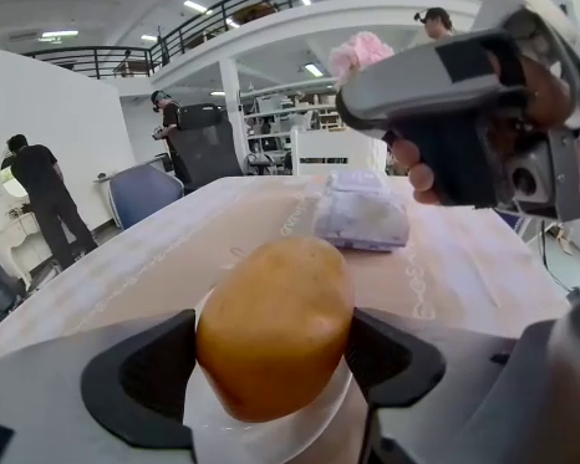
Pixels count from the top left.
**Question:** Who is nearer to the camera, the spot at pixel [425, 296] or the spot at pixel [148, 86]? Answer in a sentence.
**Answer:** Of the spot at pixel [425, 296] and the spot at pixel [148, 86], the lower depth value goes to the spot at pixel [425, 296].

**Question:** At what distance from the camera does the spot at pixel [383, 287] appear? Answer in a sentence.
**Answer:** The estimated depth of the spot at pixel [383, 287] from the camera is 6 inches.

**Question:** Let me know the depth of the spot at pixel [315, 179]. Answer in a sentence.
**Answer:** In camera coordinates, the spot at pixel [315, 179] has a depth of 18 inches.

**Question:** Estimate how far the spot at pixel [174, 251] lies from the spot at pixel [315, 179] in the physical scene. Answer in a sentence.
**Answer:** A straight line from the spot at pixel [315, 179] to the spot at pixel [174, 251] would be 14 inches long.

**Question:** Which one's nearer, the spot at pixel [376, 227] or the spot at pixel [174, 251]? Answer in a sentence.
**Answer:** In the depth comparison of the spot at pixel [376, 227] and the spot at pixel [174, 251], the closer one is the spot at pixel [376, 227].

**Question:** Is the spot at pixel [112, 179] nearer than 20 inches to the camera or not? Return a boolean.
**Answer:** False

**Question:** How far would I have to move to get from the spot at pixel [376, 227] to the spot at pixel [383, 287] in a straight line? Answer in a sentence.
**Answer:** Taking depth into account, the spot at pixel [376, 227] and the spot at pixel [383, 287] are 2 inches apart.

**Question:** What's the 3D distance the spot at pixel [148, 86] to the spot at pixel [112, 179]? Answer in a sentence.
**Answer:** The actual distance between the spot at pixel [148, 86] and the spot at pixel [112, 179] is close to 181 inches.

